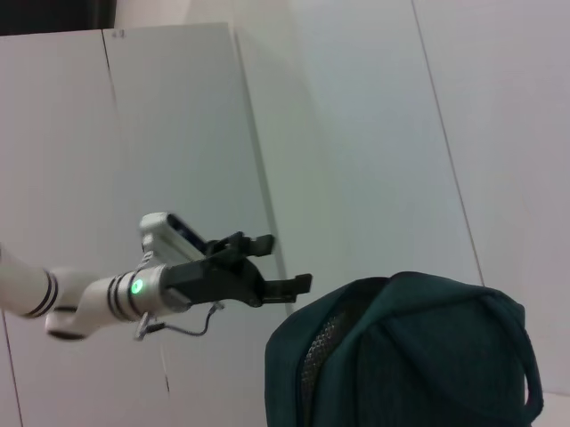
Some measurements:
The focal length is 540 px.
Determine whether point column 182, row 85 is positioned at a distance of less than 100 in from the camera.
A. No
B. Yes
B
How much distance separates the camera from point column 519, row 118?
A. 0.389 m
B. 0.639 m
B
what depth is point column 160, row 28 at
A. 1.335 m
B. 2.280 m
A
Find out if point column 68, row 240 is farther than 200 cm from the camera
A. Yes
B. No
B
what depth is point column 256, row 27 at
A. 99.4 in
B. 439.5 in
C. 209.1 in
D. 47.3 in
D
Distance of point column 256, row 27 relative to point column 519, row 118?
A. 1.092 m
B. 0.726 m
B
